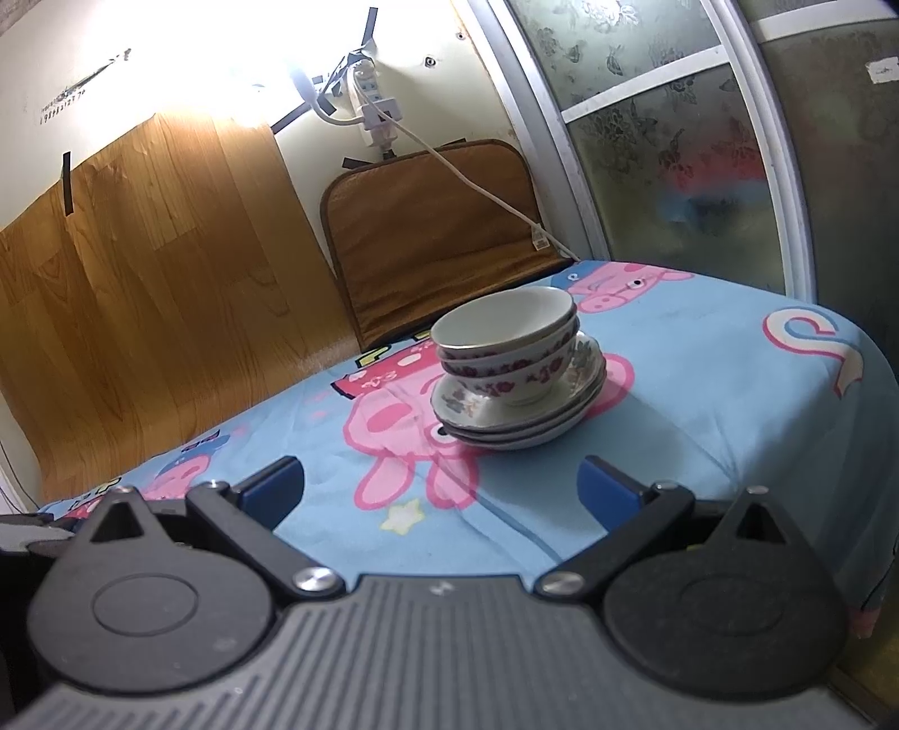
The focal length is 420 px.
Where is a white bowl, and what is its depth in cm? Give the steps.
Location: (498, 323)
Endpoints: (435, 342), (573, 300)
Apparent size = √((573 − 435)² + (342 − 300)²) = 144 px
Real size ≈ 8.9 cm
Distance from the camera = focal length × real size ÷ apparent size = 420 × 8.9 ÷ 144 = 26.0 cm
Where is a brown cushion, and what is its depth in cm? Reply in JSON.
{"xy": [416, 244], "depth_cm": 68.3}
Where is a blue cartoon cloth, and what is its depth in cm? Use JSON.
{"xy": [731, 386], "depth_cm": 22.3}
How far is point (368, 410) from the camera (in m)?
0.392
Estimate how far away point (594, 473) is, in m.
0.115
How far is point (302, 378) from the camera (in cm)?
68.6
